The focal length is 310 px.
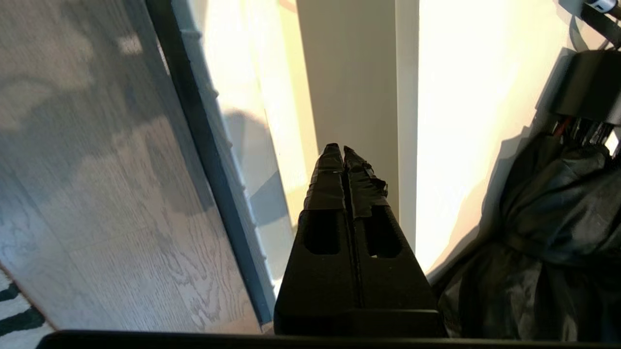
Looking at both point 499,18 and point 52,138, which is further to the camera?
point 52,138

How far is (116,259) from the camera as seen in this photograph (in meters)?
0.554

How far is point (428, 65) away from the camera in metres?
0.148

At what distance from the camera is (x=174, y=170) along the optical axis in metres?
0.535

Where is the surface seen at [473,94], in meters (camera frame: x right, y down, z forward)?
(0.086, -0.045, 0.168)

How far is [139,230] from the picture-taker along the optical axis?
21.76 inches

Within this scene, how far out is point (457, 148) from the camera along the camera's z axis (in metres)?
0.179

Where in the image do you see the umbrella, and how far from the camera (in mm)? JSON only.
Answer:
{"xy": [558, 233], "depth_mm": 180}

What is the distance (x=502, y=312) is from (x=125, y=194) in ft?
1.790

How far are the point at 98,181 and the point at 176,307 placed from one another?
31.0 cm

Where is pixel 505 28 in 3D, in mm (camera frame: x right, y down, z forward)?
(98, -76, 158)

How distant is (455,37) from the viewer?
14.8 centimetres

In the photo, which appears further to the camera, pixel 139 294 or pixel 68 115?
pixel 139 294

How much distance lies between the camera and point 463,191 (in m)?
0.197

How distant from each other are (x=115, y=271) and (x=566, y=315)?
2.109ft

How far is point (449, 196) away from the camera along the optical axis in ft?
0.636

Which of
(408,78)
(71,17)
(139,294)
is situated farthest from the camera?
(139,294)

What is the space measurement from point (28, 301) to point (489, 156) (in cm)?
71.3
